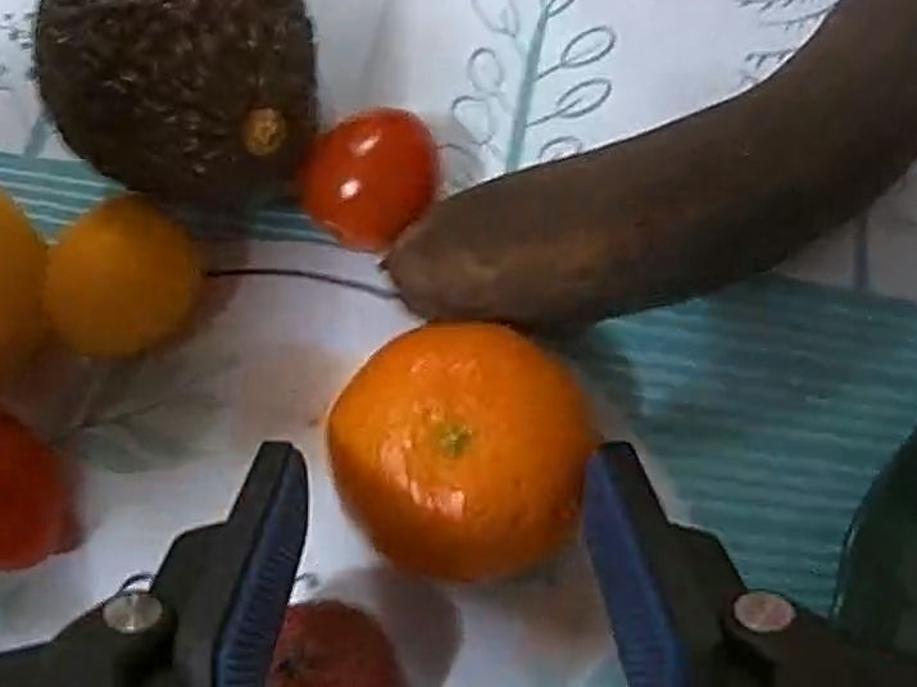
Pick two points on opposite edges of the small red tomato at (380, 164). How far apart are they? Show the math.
True span ≈ 2.8 cm
Opposite edges: (320, 225), (422, 123)
Span in pixels = √((422 − 320)² + (225 − 123)²) = 144 px
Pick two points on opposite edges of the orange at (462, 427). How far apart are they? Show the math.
True span ≈ 4.3 cm
Opposite edges: (462, 323), (462, 579)
Span in pixels = 579 − 323 = 256 px
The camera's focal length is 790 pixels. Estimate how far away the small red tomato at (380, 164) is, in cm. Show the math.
Depth = focal length × true span ÷ span in pixels = 790 × 2.8 ÷ 144 = 15.4 cm
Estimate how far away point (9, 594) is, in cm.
14.9
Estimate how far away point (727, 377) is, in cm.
15.0
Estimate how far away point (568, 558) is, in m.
0.14
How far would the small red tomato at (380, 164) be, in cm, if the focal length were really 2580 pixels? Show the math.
Depth = focal length × true span ÷ span in pixels = 2580 × 2.8 ÷ 144 = 50.2 cm
